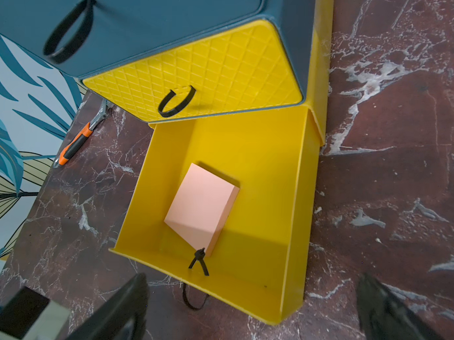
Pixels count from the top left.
Query: whats the distance gripper tips -> the bottom yellow drawer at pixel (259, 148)
a) 0.069 m b) 0.175 m c) 0.278 m d) 0.110 m
Result: b
